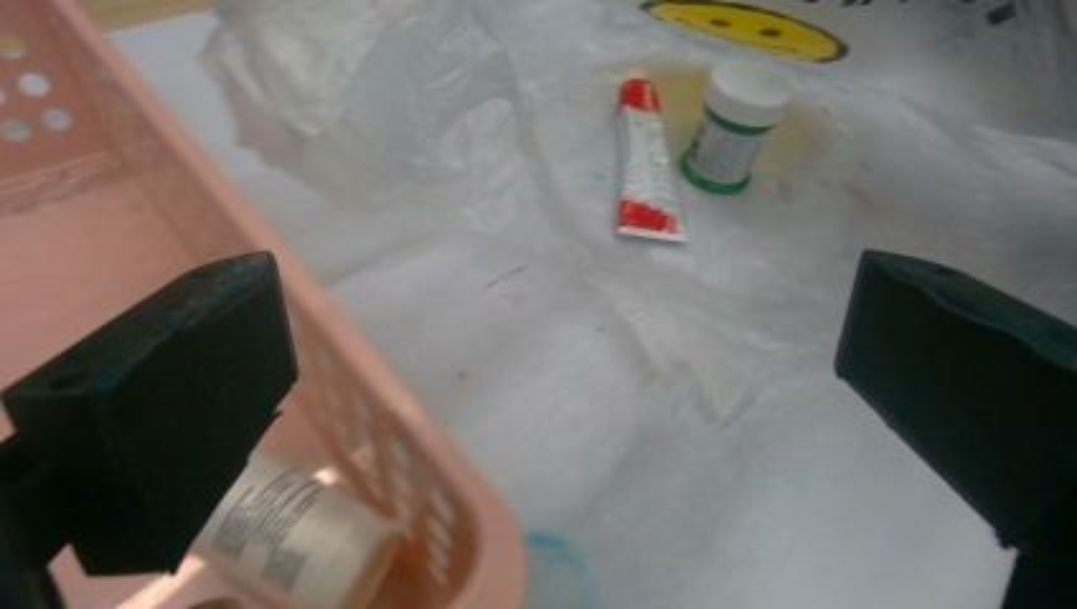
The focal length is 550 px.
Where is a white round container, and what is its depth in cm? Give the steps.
Pixel: (750, 95)
Endpoints: (714, 191), (759, 61)
Size in pixels = √((759 − 714)² + (191 − 61)²) = 138 px
Physical size ≈ 6.6 cm
Depth = focal length × physical size ÷ size in pixels = 550 × 6.6 ÷ 138 = 26.3 cm
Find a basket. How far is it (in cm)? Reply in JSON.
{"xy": [120, 209], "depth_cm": 23.6}
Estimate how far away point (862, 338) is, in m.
0.074
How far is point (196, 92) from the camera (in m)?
0.295
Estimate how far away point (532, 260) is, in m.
0.246
